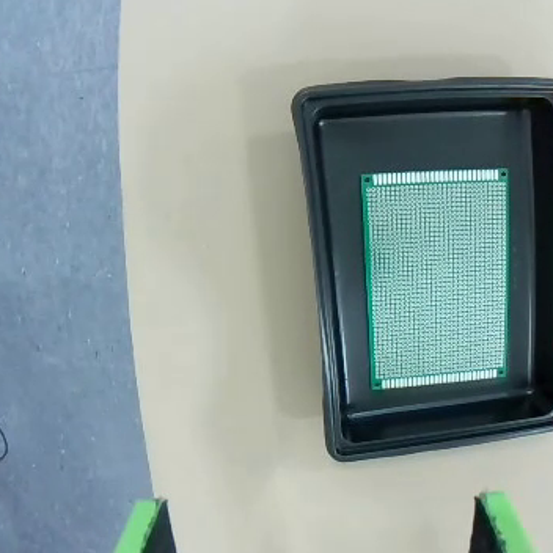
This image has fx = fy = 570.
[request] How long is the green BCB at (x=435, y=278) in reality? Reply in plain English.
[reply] around 11.9 centimetres
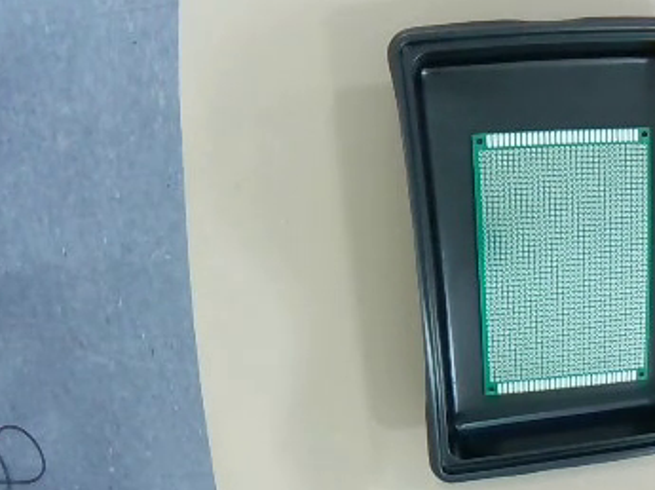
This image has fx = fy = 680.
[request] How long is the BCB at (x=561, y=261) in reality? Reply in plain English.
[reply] around 11.9 centimetres
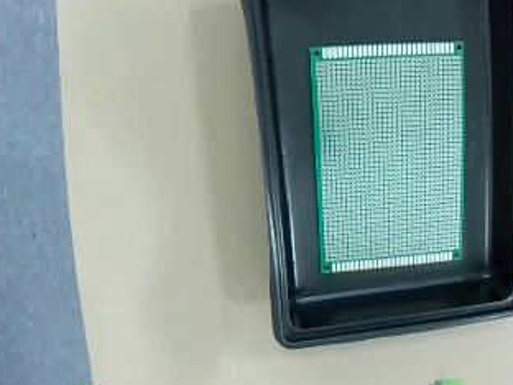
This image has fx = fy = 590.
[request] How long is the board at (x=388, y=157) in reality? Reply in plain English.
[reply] around 11.9 centimetres
